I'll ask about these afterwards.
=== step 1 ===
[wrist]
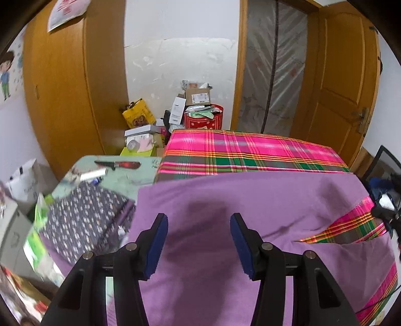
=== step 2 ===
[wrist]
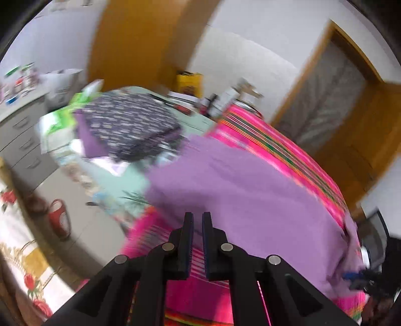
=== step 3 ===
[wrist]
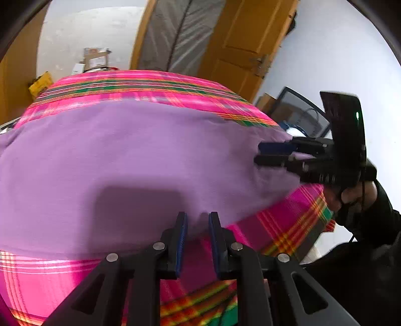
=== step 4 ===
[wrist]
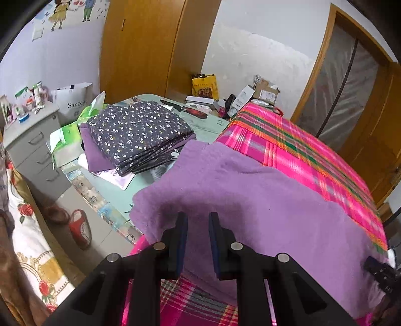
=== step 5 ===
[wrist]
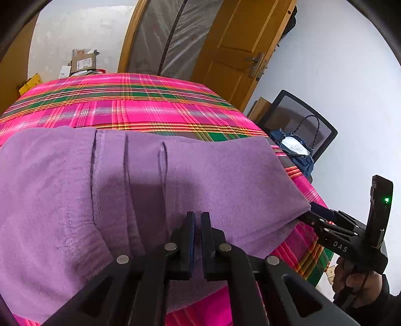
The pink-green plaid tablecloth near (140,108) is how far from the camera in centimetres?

26.8 centimetres

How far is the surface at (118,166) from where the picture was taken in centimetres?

12.4 centimetres

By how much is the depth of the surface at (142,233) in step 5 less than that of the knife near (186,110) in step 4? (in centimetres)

51.0 centimetres

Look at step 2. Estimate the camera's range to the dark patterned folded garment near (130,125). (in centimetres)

33.7 centimetres

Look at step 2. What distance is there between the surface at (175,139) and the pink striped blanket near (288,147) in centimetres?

43.2 centimetres

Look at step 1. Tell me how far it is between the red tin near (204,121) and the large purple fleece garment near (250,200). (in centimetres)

89.5 centimetres

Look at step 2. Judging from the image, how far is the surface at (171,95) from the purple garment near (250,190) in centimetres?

134.1 centimetres

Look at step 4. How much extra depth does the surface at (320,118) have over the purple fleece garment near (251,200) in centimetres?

104.1 centimetres

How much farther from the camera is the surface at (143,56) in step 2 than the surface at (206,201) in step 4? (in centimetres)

59.3 centimetres

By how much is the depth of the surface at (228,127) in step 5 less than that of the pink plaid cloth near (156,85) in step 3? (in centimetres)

5.0 centimetres

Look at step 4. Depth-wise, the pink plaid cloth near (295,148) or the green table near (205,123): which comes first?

the pink plaid cloth

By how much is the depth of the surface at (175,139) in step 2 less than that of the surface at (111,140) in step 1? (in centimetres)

53.6 centimetres

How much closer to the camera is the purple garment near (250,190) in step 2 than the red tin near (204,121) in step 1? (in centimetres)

86.1 centimetres

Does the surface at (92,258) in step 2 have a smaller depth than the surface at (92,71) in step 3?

yes

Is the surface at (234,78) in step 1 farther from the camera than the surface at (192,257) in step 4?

yes

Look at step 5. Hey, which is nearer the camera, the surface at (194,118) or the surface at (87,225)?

the surface at (87,225)

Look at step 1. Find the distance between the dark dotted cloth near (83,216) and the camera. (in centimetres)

31.4 centimetres

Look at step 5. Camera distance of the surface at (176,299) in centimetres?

8.5 centimetres

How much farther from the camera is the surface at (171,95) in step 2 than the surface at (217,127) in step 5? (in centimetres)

95.8 centimetres

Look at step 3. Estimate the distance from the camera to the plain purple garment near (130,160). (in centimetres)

15.3 centimetres

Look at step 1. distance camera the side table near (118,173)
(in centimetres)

55.4 centimetres

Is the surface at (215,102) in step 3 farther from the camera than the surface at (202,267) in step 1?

yes

